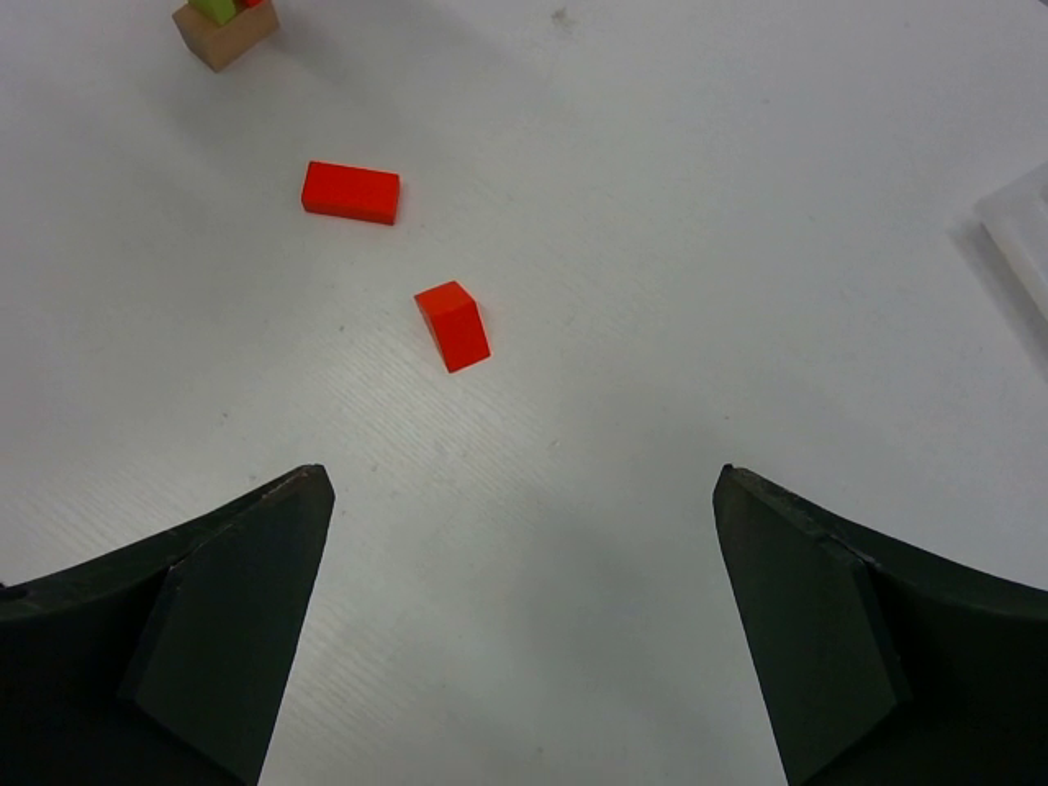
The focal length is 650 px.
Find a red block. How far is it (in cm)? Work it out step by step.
Pixel: (449, 310)
Endpoints: (439, 286), (474, 362)
Apparent size = sqrt((474 - 439)^2 + (362 - 286)^2) = 84 px
Physical size: about 4.5 cm
Depth = focal length * physical size / apparent size = 650 * 4.5 / 84 = 34.8 cm
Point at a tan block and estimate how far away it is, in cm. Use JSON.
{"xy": [213, 41], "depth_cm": 35.3}
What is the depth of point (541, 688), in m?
0.312
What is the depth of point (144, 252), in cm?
34.1
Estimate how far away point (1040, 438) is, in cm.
37.4
